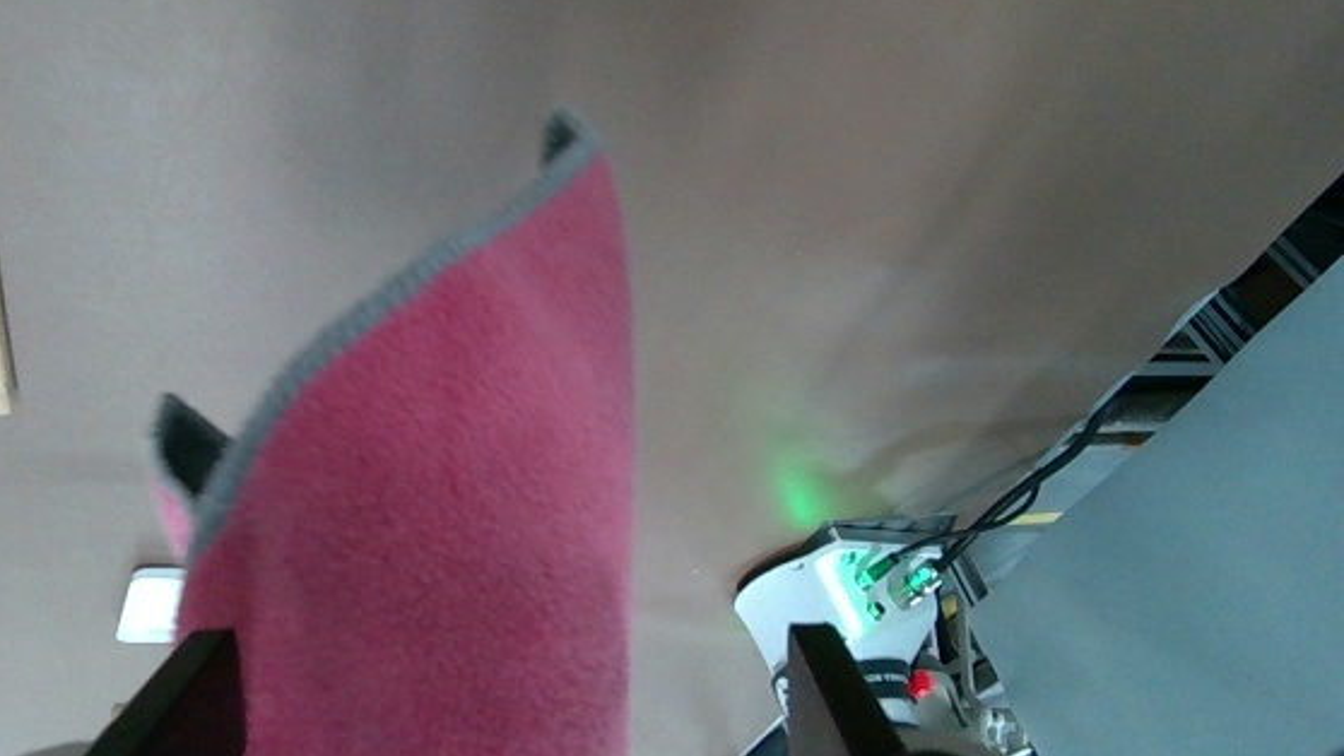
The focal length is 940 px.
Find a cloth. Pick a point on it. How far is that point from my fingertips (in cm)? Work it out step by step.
Where the fingertips would meet: at (517, 636), depth ≈ 16.4 cm
Cloth: at (454, 538), depth ≈ 16.9 cm
Forward = object depth - fingertip depth = 16.9 - 16.4 = 0.5 cm
Right of the fingertips ≈ -1.2 cm
Down from the fingertips ≈ -1.6 cm
Total distance = sqrt(forward^2 + right^2 + down^2) = sqrt(0.5^2 + (-1.2)^2 + (-1.6)^2) = 2.1 cm
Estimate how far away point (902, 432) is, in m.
0.743
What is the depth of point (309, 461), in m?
0.166
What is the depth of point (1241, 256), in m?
0.662
